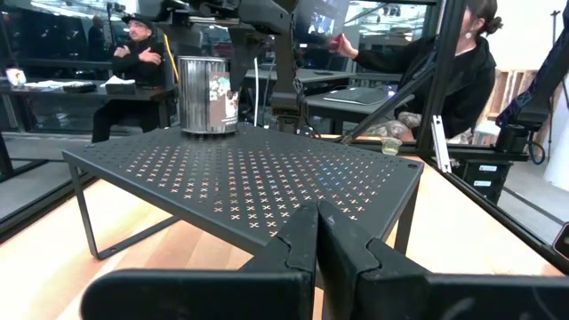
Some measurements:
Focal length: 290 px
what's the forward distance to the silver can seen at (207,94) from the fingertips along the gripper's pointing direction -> ~0.250 m
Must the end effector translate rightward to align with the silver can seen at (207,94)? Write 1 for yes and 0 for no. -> 0
